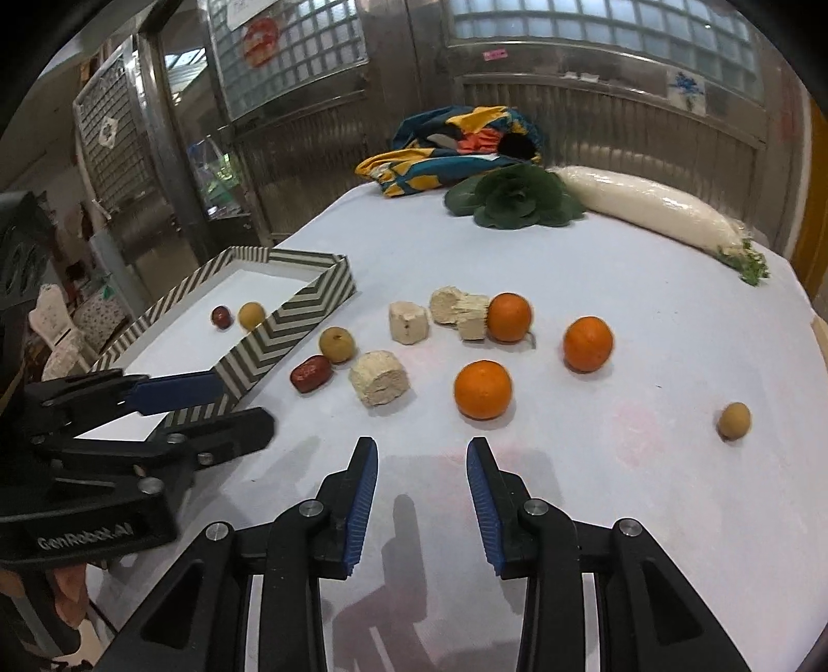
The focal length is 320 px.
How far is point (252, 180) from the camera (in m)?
0.91
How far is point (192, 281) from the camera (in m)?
0.32
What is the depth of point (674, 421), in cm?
14.5
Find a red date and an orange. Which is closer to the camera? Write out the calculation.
Red date: pixel (314, 371), depth ≈ 19.8 cm
Orange: pixel (484, 383), depth ≈ 15.9 cm
Compare the depths: 15.9 < 19.8
Answer: orange
